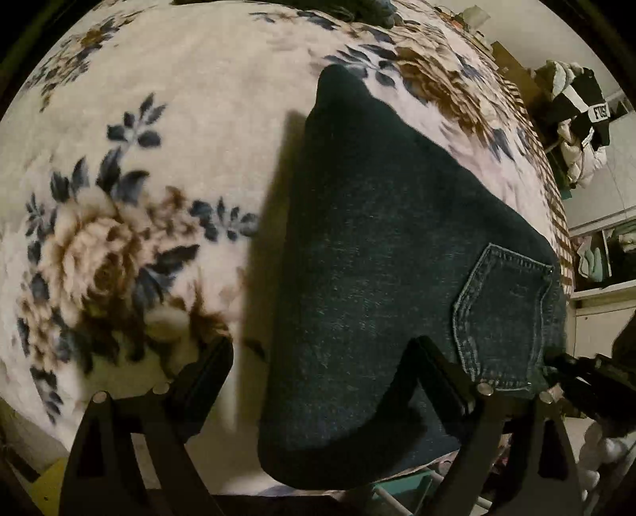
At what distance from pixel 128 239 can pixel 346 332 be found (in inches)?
5.45

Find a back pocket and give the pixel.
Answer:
[505, 313]

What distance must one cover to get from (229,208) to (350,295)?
90mm

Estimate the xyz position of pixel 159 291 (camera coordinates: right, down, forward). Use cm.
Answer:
(-9.6, 1.5, 12.1)

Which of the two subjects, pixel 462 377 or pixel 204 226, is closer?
pixel 462 377

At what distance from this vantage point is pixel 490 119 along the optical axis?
0.224 metres

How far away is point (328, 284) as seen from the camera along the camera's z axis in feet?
0.326

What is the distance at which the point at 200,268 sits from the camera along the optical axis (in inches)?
5.20

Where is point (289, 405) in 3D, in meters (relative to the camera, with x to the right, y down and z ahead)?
(-0.012, 0.059, 0.090)

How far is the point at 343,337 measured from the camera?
9.8cm

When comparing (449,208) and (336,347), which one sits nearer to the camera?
(336,347)

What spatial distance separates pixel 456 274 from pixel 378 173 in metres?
0.080

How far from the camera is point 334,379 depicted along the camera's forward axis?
0.094 metres

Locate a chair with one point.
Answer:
(576, 118)

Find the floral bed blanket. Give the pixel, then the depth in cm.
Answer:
(167, 118), 11.4 cm

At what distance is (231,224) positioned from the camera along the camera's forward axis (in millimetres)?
138

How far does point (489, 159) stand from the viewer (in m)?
0.199

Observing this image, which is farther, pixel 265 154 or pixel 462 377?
pixel 265 154

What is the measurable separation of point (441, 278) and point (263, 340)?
112 millimetres

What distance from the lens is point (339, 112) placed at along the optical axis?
110mm
